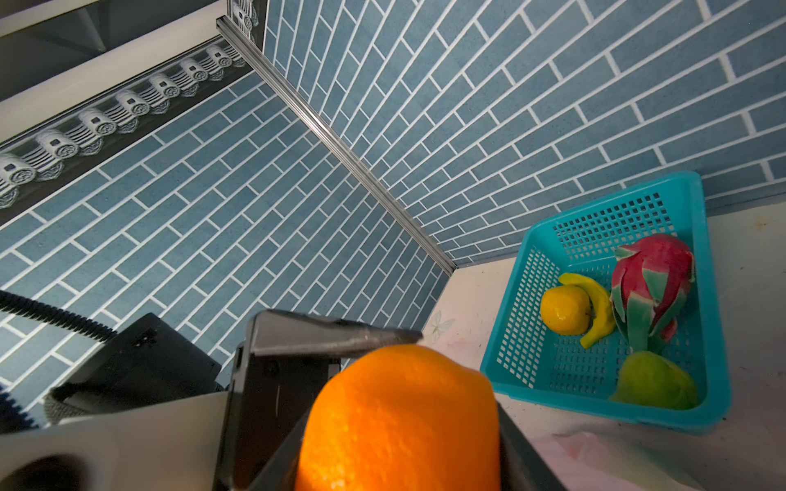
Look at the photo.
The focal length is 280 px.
Input: Select the object closer to the gripper's fingertips: the round yellow fruit at column 566, row 311 or the green fruit at column 653, row 382.
Output: the green fruit
Input: Pick the one closer to the gripper's fingertips: the dragon fruit at column 653, row 277 or the orange at column 402, row 428?
Output: the orange
